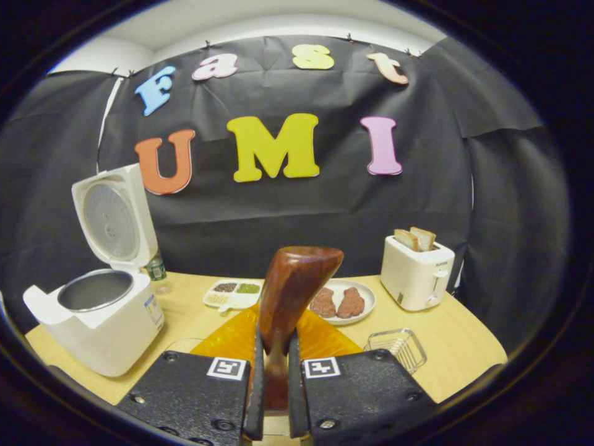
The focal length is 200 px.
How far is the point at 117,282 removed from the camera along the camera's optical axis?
10.13 inches

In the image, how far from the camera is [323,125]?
730 mm

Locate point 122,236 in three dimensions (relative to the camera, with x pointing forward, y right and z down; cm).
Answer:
(28.9, -35.7, 3.0)

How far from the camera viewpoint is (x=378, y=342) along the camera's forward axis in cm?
30.1

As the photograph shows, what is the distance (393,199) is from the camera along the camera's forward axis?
0.791 meters

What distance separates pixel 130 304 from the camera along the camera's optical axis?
8.76 inches

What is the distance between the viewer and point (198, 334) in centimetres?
33.1

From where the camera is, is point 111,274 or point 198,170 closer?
point 111,274

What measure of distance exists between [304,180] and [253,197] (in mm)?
222

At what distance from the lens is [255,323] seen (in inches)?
4.12

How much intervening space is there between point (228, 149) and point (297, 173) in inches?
12.08

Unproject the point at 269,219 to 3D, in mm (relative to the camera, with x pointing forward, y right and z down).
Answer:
(803, -112, -16)

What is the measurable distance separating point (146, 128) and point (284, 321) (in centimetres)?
104.0

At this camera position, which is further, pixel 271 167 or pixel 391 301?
pixel 271 167

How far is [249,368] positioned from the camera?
0.058 meters

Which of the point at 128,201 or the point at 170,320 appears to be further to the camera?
the point at 170,320

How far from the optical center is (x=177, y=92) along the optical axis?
2.044 ft

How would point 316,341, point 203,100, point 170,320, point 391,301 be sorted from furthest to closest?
point 203,100, point 391,301, point 170,320, point 316,341

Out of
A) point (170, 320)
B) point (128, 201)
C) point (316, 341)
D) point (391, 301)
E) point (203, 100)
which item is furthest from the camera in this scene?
point (203, 100)

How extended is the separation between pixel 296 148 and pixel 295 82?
1.260 feet

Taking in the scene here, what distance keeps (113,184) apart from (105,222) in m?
0.110

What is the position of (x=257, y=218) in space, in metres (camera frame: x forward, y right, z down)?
(0.799, -0.162, -0.022)

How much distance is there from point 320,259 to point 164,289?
0.617 m
